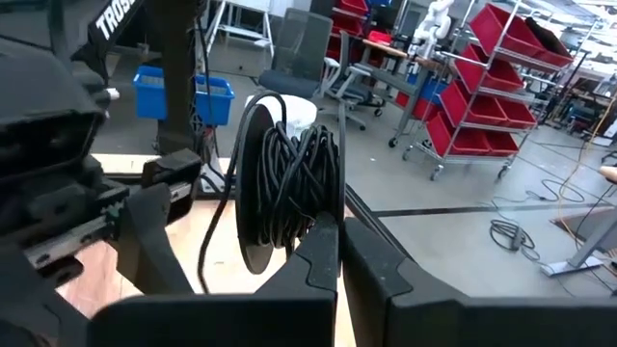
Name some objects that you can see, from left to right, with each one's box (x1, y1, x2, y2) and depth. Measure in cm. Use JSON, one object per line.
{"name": "coiled black cable", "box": [198, 92, 344, 294], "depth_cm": 12.2}
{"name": "gray office chair", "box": [258, 8, 333, 99], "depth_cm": 293.4}
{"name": "gray office chair", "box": [327, 31, 382, 130], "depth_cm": 357.8}
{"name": "red storage bin", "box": [331, 13, 362, 36], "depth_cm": 441.3}
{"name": "red storage bin", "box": [395, 92, 443, 121], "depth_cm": 337.8}
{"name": "metal wire shelving cart", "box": [403, 0, 572, 180], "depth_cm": 298.4}
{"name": "blue plastic bin", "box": [408, 74, 448, 105], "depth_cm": 332.1}
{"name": "red storage bin", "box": [427, 112, 490, 156], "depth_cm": 308.6}
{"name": "red storage bin", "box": [441, 80, 508, 126], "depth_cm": 293.5}
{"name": "red storage bin", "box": [455, 44, 523, 92], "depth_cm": 283.4}
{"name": "red storage bin", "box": [470, 4, 544, 57], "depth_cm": 262.1}
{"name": "red storage bin", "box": [485, 131, 519, 157], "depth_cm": 335.3}
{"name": "red storage bin", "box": [497, 99, 536, 129], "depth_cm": 324.5}
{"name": "red storage bin", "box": [525, 17, 574, 67], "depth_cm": 282.0}

